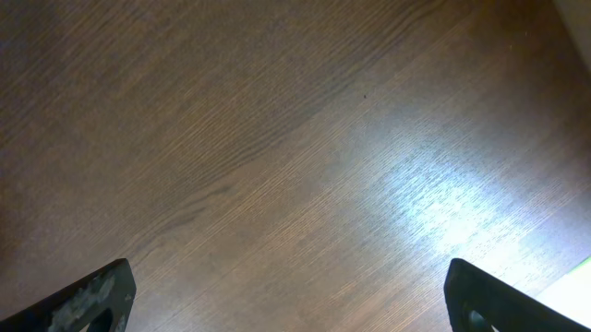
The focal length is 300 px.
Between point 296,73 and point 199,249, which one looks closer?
point 296,73

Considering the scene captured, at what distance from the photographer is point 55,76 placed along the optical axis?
272mm

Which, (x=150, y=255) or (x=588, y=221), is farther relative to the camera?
(x=588, y=221)

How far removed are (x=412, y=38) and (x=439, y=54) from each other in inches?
1.33

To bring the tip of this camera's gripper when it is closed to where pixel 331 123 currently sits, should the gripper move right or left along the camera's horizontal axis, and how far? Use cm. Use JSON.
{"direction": "right", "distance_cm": 3.9}

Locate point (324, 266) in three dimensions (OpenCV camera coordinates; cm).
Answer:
(3.7, 11.8, 34.8)

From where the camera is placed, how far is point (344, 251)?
34.6 cm

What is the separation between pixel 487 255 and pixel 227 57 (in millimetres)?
380

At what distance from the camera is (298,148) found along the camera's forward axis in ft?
1.02

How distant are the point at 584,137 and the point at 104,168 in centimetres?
52.6

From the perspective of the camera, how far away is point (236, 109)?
0.970ft

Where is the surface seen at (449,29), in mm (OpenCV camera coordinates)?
(157, -137, 298)

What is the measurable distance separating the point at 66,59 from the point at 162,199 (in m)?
0.15

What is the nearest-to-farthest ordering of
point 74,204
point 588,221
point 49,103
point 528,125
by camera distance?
point 49,103
point 74,204
point 528,125
point 588,221

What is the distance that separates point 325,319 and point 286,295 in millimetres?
61

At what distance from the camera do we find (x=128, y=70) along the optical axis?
0.28 m

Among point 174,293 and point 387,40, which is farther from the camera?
point 174,293

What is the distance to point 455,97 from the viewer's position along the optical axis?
31.5cm

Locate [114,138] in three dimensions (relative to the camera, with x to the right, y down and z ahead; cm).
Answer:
(-17.3, -2.6, 29.1)

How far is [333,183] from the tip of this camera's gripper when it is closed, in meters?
0.23

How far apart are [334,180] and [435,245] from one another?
0.15 metres

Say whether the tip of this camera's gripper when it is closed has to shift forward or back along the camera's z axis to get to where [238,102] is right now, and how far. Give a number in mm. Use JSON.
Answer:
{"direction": "forward", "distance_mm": 200}

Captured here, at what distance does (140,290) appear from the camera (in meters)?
0.33

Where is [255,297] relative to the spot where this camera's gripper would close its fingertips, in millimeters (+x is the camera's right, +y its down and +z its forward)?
(-43, 119, 253)

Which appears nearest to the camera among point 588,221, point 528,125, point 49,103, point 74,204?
point 49,103

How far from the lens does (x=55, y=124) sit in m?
0.28

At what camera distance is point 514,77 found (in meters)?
0.32
